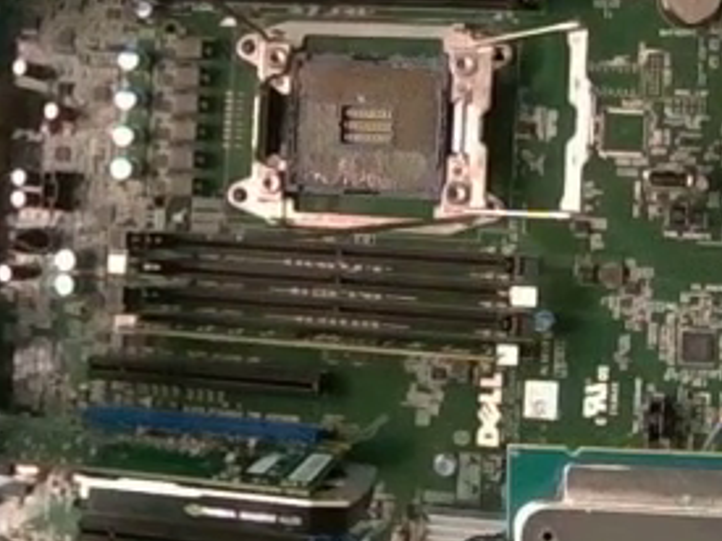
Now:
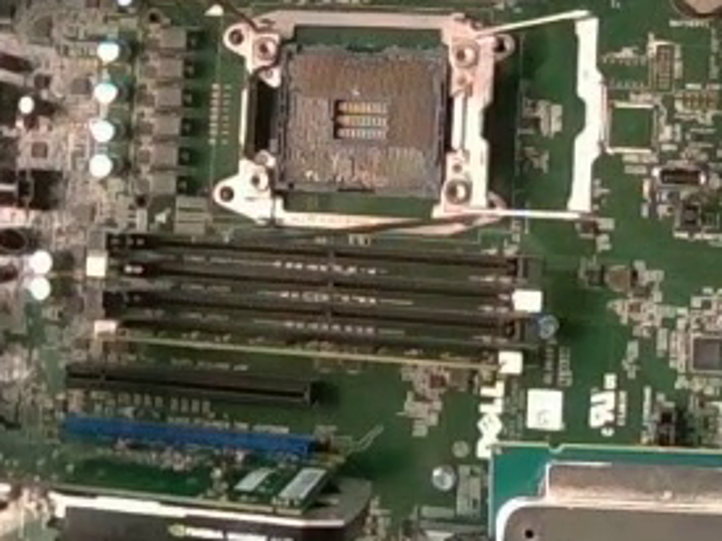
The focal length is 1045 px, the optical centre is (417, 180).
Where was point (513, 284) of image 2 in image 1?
[510, 281]
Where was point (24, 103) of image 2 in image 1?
[49, 109]
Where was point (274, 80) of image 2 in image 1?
[284, 87]
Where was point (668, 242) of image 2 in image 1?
[658, 241]
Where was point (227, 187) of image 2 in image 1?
[240, 189]
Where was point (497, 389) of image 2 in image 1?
[495, 381]
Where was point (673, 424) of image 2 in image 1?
[662, 413]
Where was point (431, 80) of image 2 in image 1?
[433, 87]
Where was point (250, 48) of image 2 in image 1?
[262, 57]
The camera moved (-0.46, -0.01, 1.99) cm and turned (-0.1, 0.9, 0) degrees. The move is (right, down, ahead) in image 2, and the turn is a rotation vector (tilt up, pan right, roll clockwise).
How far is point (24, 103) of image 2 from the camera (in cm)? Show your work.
Match in image 1: (49, 109)
Lens distortion: small
With the camera's turn undone = (49, 109) rotated by (0.1, -0.9, 0) degrees = (30, 107)
Disparity in x = 30 - 24 = 6 px, too small to triangulate
Estimated depth: about 38.0 cm
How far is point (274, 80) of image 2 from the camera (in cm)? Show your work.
Match in image 1: (284, 87)
Lens distortion: small
With the camera's turn undone = (284, 87) rotated by (0.1, -0.9, 0) degrees = (267, 85)
Disparity in x = 267 - 274 = -7 px, too small to triangulate
Estimated depth: about 36.8 cm
